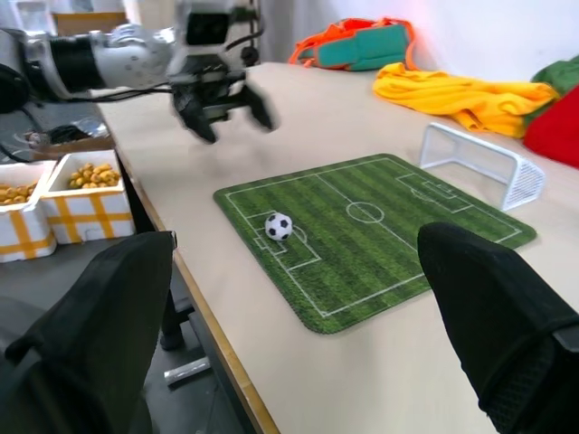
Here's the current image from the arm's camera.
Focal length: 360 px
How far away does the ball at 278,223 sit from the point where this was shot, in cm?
29.6 cm

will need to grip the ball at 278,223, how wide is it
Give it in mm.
22 mm

